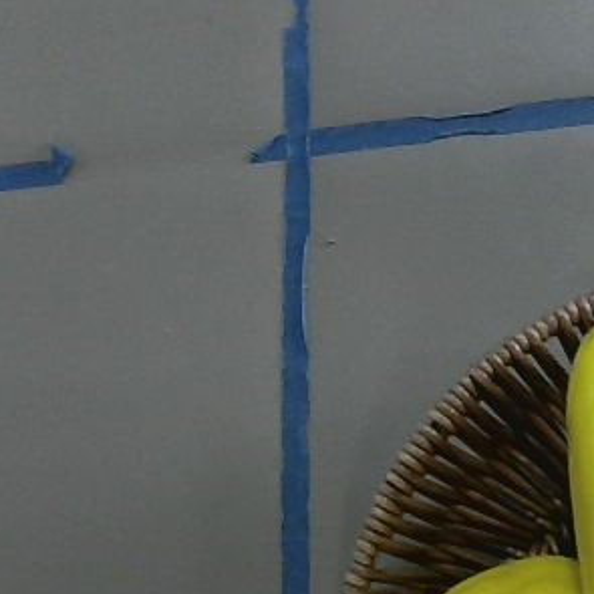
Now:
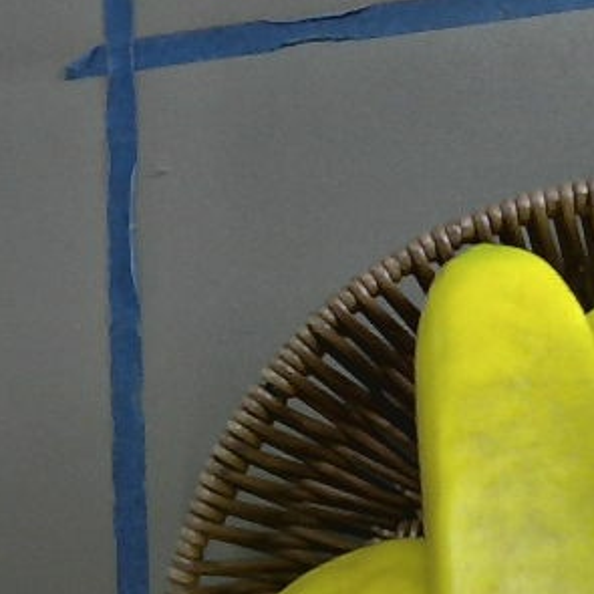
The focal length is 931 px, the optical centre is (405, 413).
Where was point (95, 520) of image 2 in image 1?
[265, 535]
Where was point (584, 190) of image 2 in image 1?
out of view
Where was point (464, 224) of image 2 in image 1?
out of view
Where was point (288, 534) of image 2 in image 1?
[441, 551]
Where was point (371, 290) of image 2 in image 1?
[523, 348]
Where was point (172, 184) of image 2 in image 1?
[339, 252]
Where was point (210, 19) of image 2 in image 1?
[375, 114]
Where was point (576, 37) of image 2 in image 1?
out of view
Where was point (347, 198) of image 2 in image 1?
[489, 267]
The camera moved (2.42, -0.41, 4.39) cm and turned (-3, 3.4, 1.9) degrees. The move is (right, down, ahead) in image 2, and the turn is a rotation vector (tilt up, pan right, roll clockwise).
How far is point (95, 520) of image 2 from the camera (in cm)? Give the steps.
In image 1: (265, 535)
Lens distortion: small
With the camera's turn undone = (265, 535) rotated by (3, -3.4, -1.9) degrees = (212, 492)
Parallax in x = 212 - 95 = 117 px
Pixels from centre = 212 - 405 = -193 px
Depth = (focal length * move right - pixels from centre * move ahead) / parallax = (931 * 2.42 - (-193) * 4.39) / 117 = (2253.02 - (-847.27)) / 117 = 3100.29 / 117 = 26.5 cm
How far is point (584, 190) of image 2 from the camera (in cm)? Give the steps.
In image 1: out of view, so can't triangulate
Estimated depth ~ 21.0 cm
